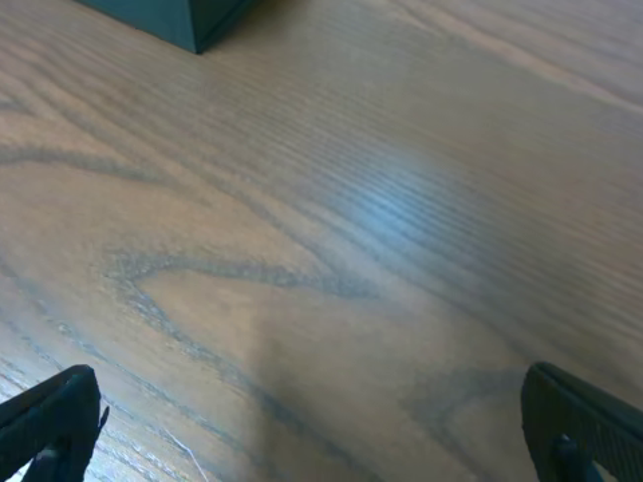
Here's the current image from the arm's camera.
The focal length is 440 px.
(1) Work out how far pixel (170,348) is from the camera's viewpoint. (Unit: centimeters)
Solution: approximately 17.3 cm
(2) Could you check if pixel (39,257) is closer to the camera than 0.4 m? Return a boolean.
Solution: true
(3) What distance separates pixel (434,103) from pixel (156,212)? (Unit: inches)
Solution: approximately 6.4 in
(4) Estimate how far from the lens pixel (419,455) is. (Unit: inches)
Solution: approximately 6.6 in
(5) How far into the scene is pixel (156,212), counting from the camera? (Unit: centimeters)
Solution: approximately 19.8 cm
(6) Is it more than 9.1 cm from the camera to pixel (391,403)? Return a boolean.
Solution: true
